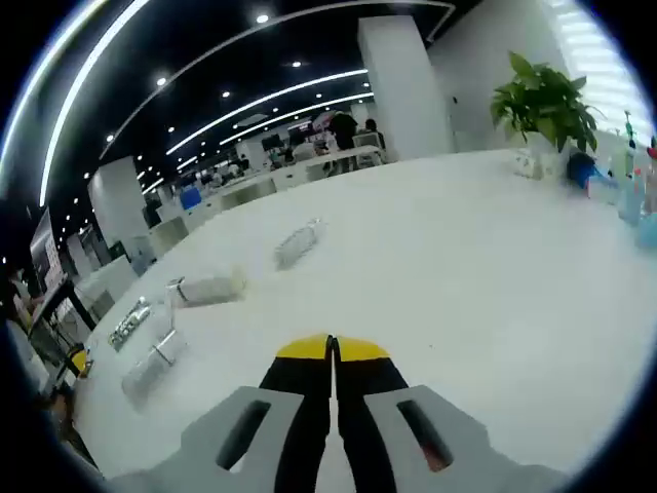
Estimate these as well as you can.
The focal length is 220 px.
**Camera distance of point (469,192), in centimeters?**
30.5 centimeters

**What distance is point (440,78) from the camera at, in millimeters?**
2269 millimeters

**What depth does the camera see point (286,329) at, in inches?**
7.3 inches

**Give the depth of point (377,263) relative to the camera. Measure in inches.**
9.0 inches

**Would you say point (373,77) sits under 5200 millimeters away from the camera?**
Yep

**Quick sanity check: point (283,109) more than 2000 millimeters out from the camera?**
Yep

